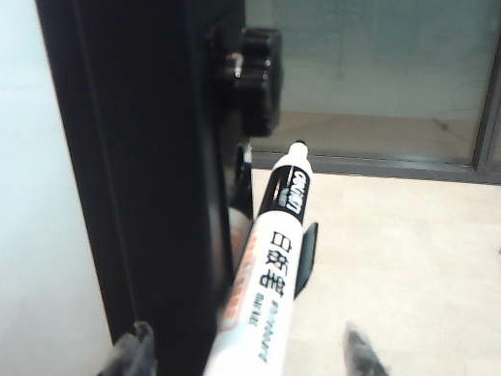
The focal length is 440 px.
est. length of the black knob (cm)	2.0
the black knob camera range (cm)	7.9
